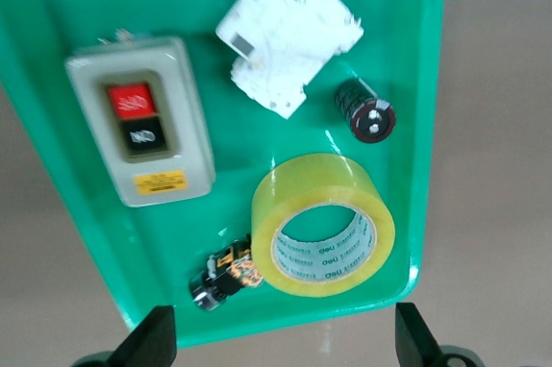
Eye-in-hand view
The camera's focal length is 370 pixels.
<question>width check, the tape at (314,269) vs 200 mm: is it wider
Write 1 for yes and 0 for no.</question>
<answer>0</answer>
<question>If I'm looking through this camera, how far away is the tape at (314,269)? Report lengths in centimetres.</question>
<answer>Approx. 31.6 cm</answer>
